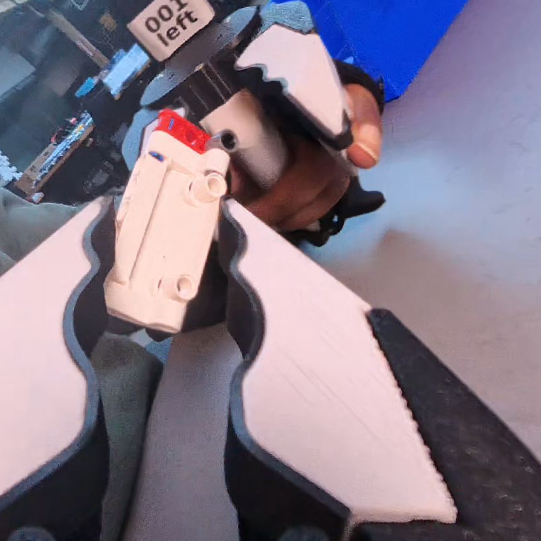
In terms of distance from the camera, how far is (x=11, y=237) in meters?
0.40

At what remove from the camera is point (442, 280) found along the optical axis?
0.26m

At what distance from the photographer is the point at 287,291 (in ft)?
0.34

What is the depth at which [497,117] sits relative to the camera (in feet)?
1.06

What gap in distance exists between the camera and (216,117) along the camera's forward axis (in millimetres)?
248

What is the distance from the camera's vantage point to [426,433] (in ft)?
0.26

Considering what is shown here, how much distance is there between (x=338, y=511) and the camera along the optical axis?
0.07 m

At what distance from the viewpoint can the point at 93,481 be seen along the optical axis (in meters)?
0.07
